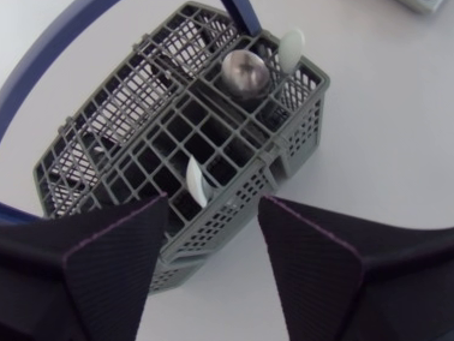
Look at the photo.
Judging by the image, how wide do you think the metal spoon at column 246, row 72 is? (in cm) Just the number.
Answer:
3.0
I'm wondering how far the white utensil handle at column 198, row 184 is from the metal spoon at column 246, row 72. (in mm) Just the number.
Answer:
66
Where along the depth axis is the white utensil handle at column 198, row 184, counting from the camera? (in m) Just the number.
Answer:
0.135
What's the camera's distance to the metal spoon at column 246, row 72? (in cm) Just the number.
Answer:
14.9
